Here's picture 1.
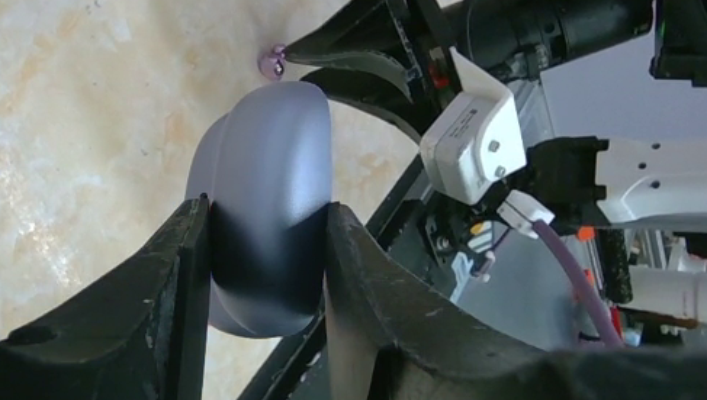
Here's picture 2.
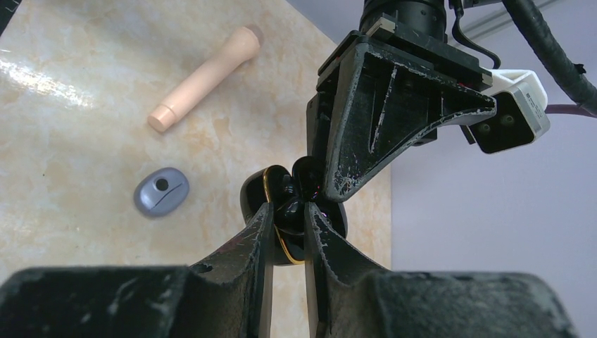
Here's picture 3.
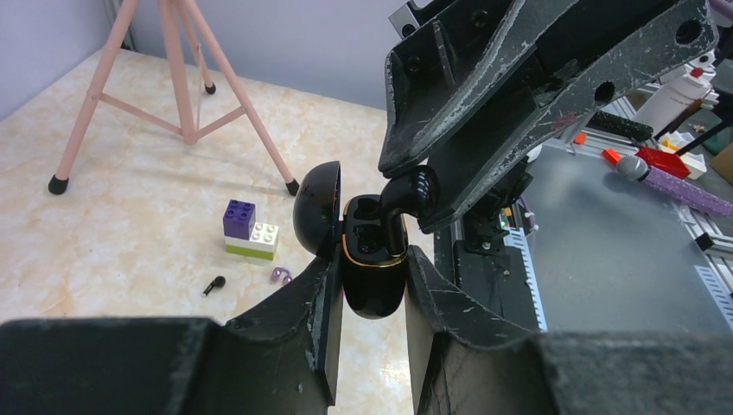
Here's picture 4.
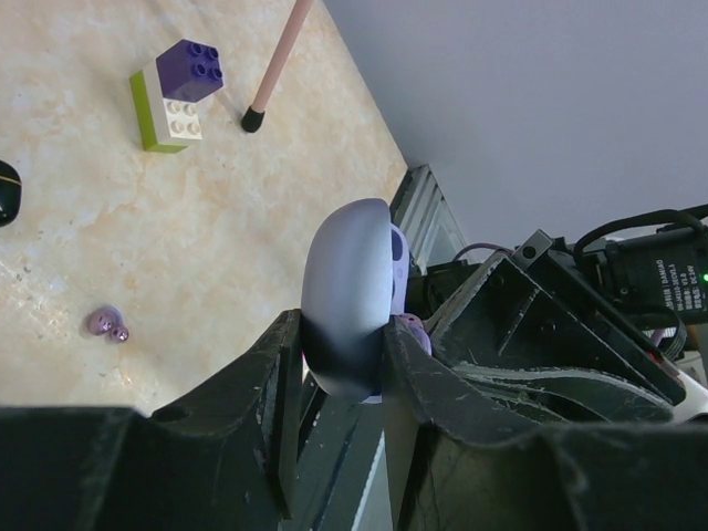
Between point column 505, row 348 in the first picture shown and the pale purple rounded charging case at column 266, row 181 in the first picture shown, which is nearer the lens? point column 505, row 348 in the first picture shown
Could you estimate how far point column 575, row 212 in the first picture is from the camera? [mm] 568 mm
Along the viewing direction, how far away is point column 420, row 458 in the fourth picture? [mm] 67 mm
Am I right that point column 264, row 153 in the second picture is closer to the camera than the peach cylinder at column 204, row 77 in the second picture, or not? nope
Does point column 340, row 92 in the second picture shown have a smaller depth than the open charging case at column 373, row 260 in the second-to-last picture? nope
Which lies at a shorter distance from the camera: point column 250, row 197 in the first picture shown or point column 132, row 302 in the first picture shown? point column 132, row 302 in the first picture shown
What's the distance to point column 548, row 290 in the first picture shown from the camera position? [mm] 939 mm
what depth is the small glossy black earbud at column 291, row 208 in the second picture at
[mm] 154 mm
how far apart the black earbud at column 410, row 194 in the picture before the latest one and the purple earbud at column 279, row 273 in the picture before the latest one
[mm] 428 mm
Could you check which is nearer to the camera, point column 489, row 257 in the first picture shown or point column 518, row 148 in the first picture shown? point column 518, row 148 in the first picture shown
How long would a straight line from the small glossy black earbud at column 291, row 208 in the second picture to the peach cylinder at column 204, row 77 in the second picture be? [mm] 314 mm
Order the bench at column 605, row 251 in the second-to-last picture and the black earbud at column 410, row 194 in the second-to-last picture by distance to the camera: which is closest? the black earbud
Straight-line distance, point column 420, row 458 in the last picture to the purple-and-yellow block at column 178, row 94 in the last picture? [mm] 384 mm
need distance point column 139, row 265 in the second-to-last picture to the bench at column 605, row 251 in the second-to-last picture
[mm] 743 mm
